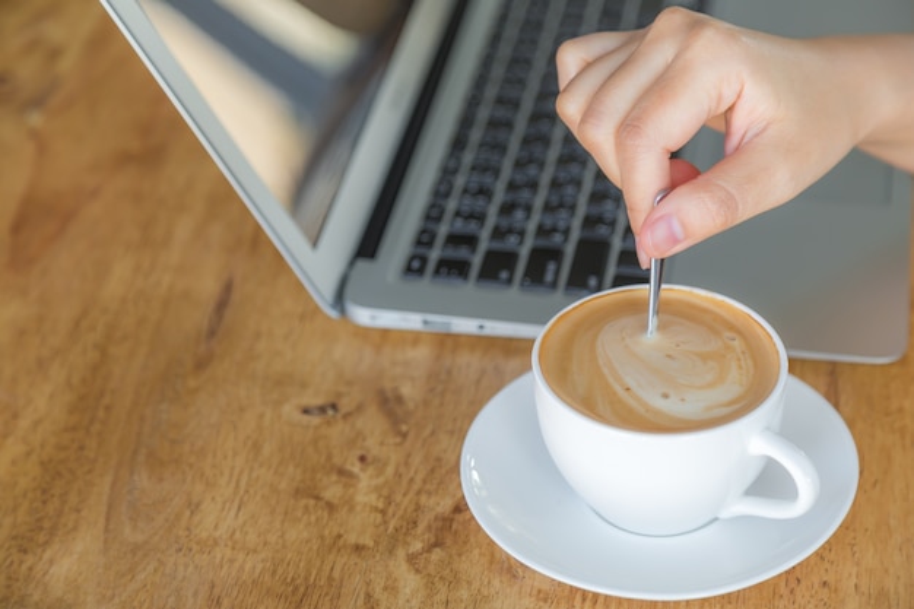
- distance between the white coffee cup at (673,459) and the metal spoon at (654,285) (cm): 7.9
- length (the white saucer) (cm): 14.9
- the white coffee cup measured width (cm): 9.3
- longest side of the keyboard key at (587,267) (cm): 2.6
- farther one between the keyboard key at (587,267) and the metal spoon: keyboard key
